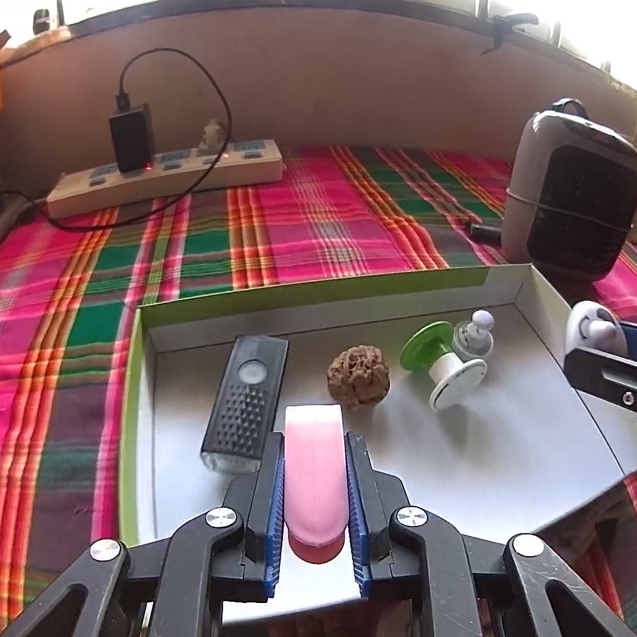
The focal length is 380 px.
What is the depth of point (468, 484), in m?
0.153
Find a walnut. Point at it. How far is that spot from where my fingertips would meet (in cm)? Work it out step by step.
Where the fingertips would meet: at (312, 444), depth: about 13.1 cm
Walnut: at (360, 373), depth: about 16.2 cm
Forward = object depth - fingertip depth = 16.2 - 13.1 = 3.1 cm
Right of the fingertips: about 2.1 cm
Down from the fingertips: about -2.3 cm
Total distance = sqrt(forward^2 + right^2 + down^2) = sqrt(3.1^2 + 2.1^2 + (-2.3)^2) = 4.4 cm
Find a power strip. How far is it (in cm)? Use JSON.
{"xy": [250, 161], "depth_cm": 33.8}
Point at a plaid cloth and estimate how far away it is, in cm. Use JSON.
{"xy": [3, 485], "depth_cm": 13.6}
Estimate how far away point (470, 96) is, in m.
0.411
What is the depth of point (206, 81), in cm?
36.2
